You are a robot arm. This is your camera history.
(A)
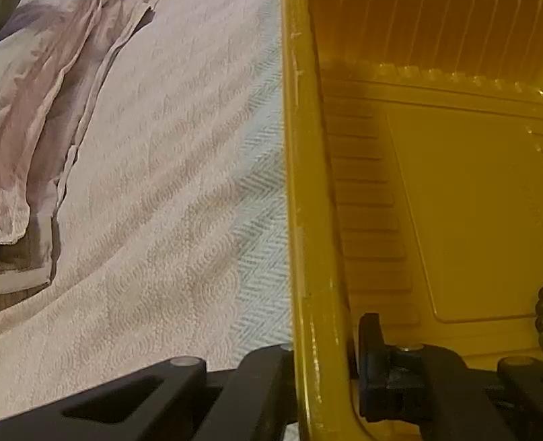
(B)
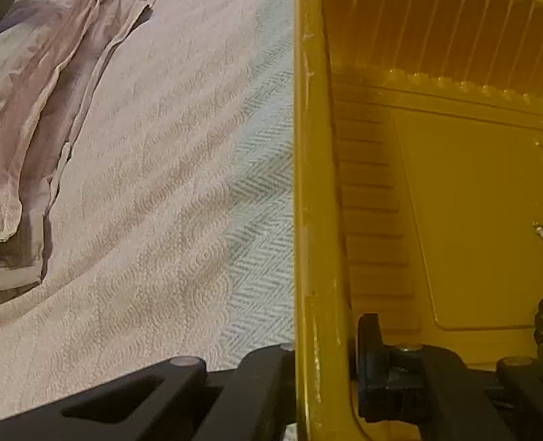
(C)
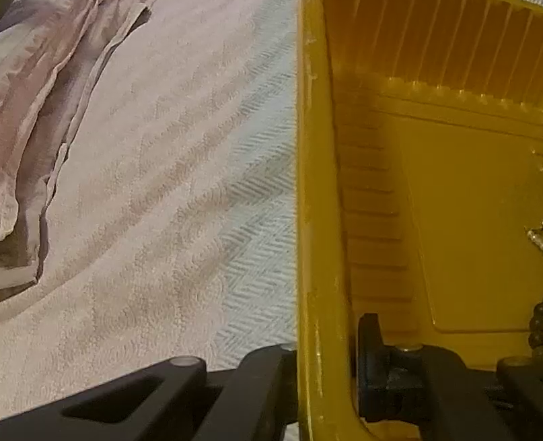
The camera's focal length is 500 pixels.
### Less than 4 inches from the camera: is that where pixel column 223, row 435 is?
yep

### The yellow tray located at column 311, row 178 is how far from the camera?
5.6 inches

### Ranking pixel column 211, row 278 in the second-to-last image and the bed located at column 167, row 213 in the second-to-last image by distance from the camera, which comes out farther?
the bed located at column 167, row 213 in the second-to-last image

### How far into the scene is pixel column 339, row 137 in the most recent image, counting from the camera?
9.7 inches

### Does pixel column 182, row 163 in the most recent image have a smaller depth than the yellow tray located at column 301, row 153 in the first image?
nope

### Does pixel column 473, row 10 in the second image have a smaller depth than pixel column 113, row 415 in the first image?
nope

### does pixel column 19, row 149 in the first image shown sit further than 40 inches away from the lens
nope

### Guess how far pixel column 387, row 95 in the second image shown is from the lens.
10.6 inches

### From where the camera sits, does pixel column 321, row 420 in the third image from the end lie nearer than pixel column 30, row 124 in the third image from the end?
yep

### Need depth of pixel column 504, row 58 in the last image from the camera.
10.8 inches

